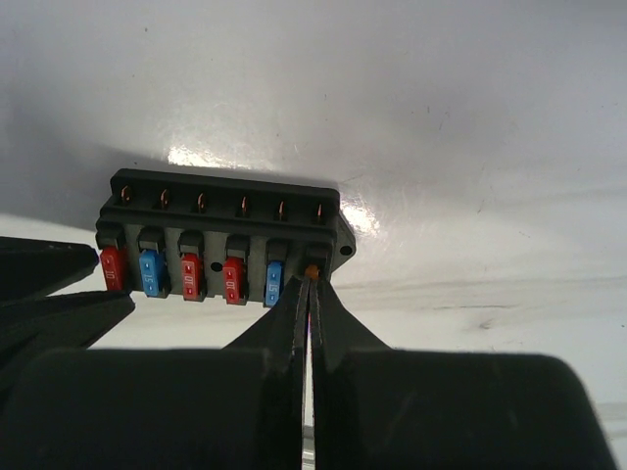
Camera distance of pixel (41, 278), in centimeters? 15.0 centimeters
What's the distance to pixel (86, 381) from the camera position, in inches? 1.3 inches
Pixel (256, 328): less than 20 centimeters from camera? Yes
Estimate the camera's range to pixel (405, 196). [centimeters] 16.5 centimeters
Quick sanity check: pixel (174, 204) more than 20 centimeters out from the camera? No
